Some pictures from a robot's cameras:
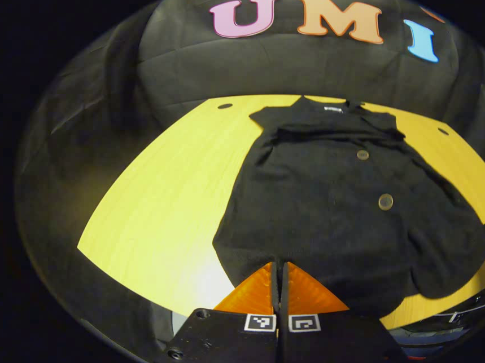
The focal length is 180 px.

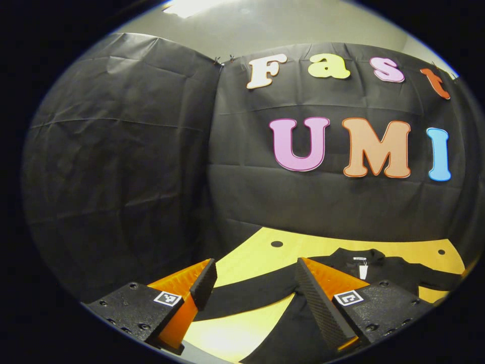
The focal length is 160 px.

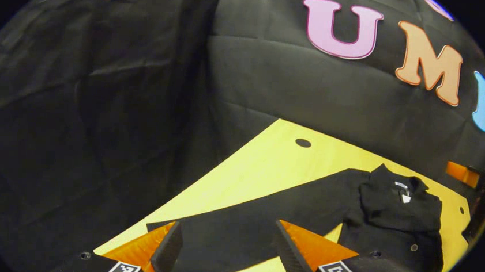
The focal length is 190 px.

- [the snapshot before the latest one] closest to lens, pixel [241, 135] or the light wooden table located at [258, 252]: the light wooden table located at [258, 252]
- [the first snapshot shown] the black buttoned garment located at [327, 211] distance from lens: 21.2 centimetres
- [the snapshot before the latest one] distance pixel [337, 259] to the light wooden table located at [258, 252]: 28.7 centimetres
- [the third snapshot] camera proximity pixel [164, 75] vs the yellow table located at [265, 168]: the yellow table located at [265, 168]
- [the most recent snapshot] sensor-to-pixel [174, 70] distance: 59.2 centimetres
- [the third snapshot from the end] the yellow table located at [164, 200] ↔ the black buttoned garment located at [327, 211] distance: 26.2 centimetres
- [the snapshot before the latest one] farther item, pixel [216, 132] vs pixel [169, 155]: pixel [216, 132]
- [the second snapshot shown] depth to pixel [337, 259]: 40.7 centimetres
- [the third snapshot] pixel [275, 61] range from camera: 66.8 centimetres
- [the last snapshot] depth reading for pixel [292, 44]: 61.2 centimetres
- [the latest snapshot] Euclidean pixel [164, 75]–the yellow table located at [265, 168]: 48.0 centimetres
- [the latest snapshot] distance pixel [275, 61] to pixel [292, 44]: 11.0 centimetres
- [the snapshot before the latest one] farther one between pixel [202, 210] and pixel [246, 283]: pixel [202, 210]
